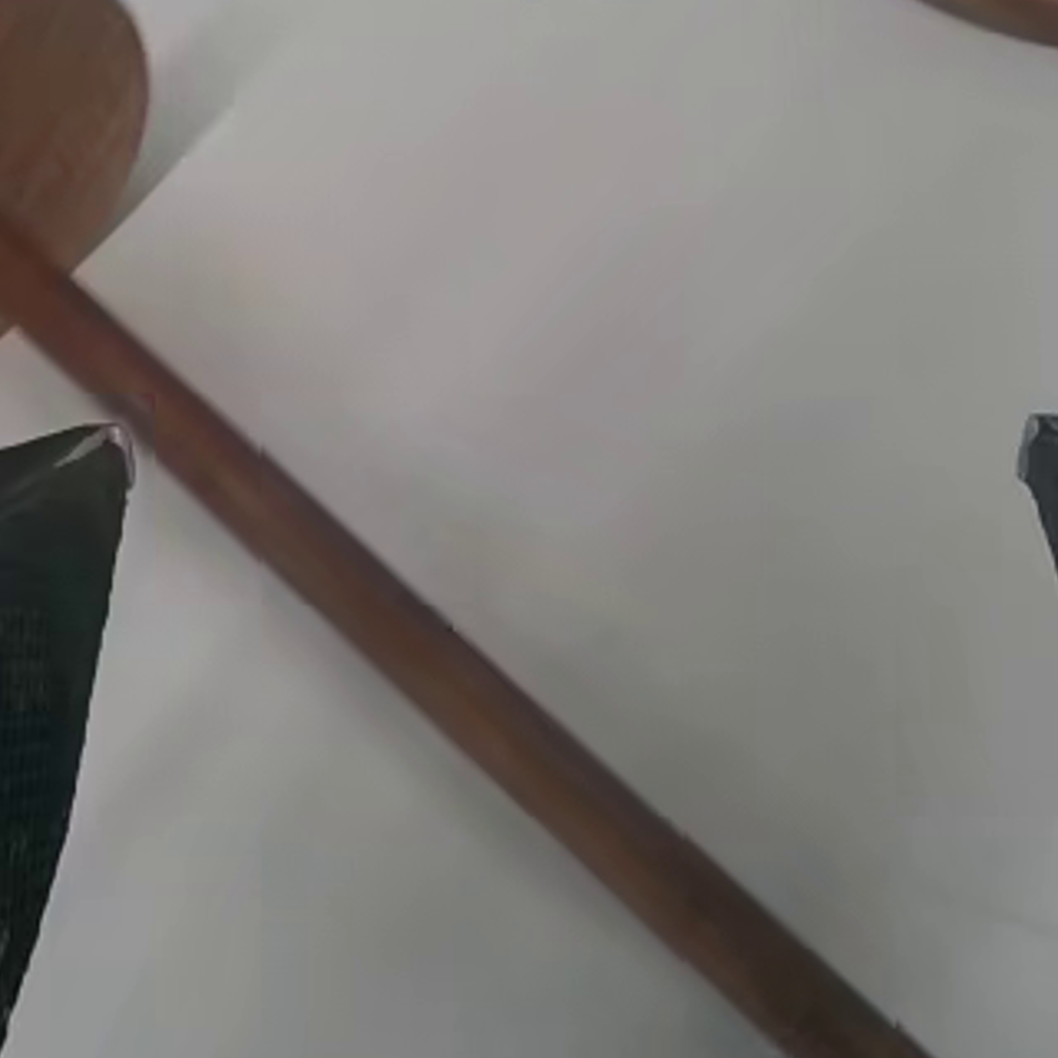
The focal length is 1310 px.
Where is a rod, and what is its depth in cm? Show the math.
Location: (682, 894)
Opposite edges: (421, 710), (476, 649)
Span in the image = √((476 - 421)² + (710 - 649)²) = 82 px
Actual span ≈ 1.1 cm
Depth = focal length · actual span / span in the image = 1310 · 1.1 / 82 = 17.6 cm
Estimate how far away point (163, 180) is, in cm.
26.4
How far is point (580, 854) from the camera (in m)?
0.167
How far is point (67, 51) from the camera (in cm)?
22.1
